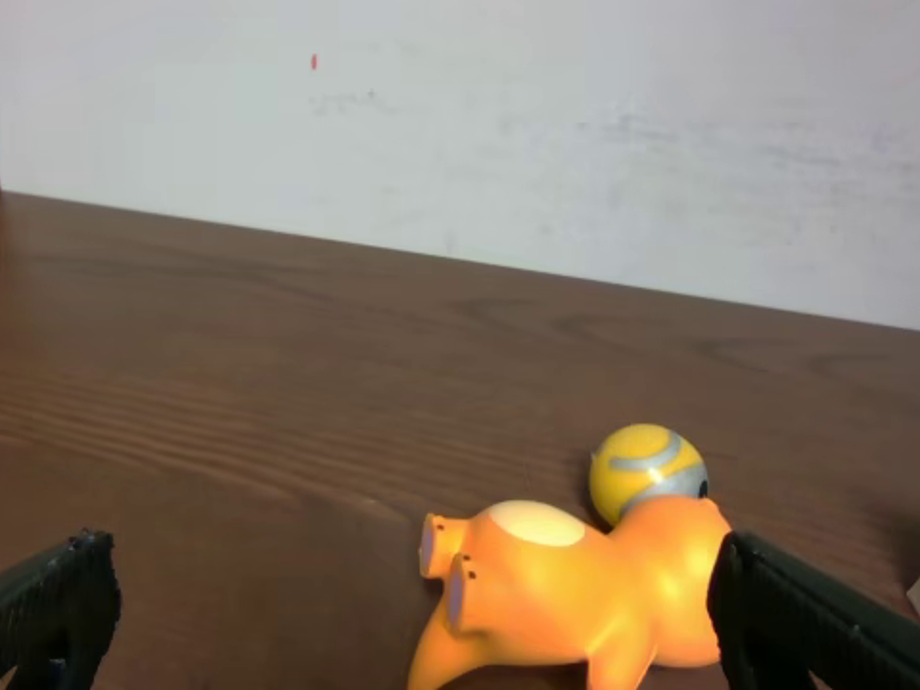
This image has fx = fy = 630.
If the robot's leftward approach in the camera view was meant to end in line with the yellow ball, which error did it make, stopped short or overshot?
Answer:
Overshot
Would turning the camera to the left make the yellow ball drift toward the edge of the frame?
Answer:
Yes
